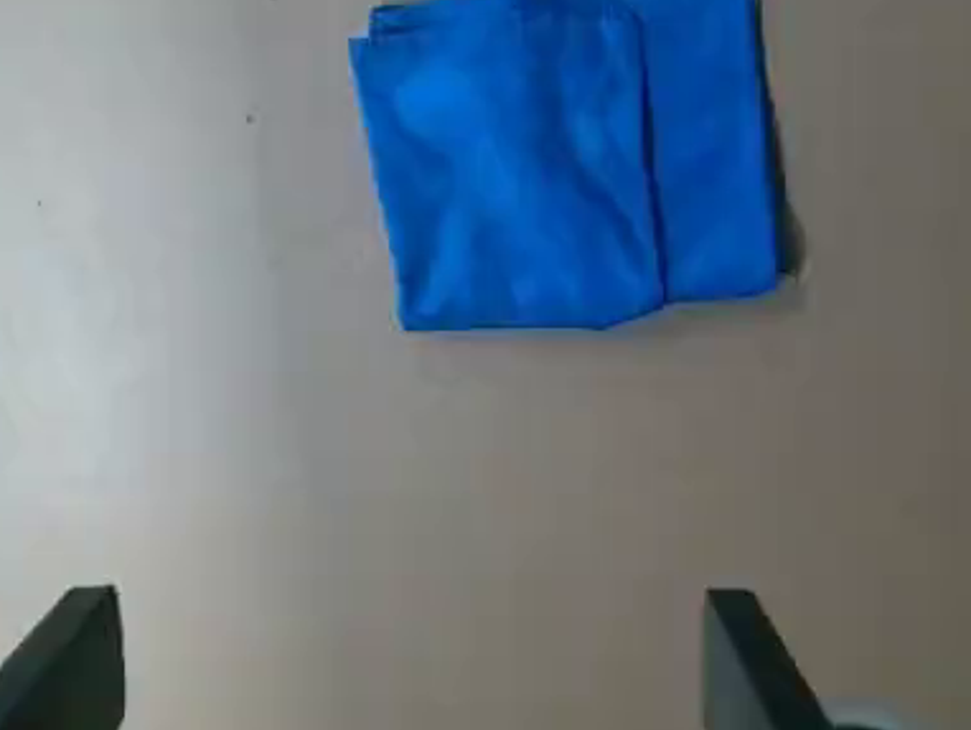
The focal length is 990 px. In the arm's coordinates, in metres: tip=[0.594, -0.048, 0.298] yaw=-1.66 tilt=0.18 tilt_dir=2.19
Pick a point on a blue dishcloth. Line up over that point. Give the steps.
Blue dishcloth: at (570, 141)
Where the gripper would land: (546, 228)
Gap right in the image ≈ 0.010 m
Gap up in the image ≈ 0.038 m
Image right, in the arm's axes = (cos(yaw), sin(yaw)) = (cos(-1.66), sin(-1.66)) = (-0.089, -0.996)
Image up, in the arm's axes = (-sin(yaw), cos(yaw)) = (0.996, -0.089)
Move = gap right · image right + gap up · image up = 0.010 · (-0.089, -0.996) + 0.038 · (0.996, -0.089) = (0.037, -0.013) m
New position = tip + move = (0.594, -0.048) + (0.037, -0.013) = (0.631, -0.061) m
Length of the move = √(0.037² + (-0.013)²) = 0.039 m
Lined up already (within 0.02 m)? 0.039 ≥ 0.02, so no
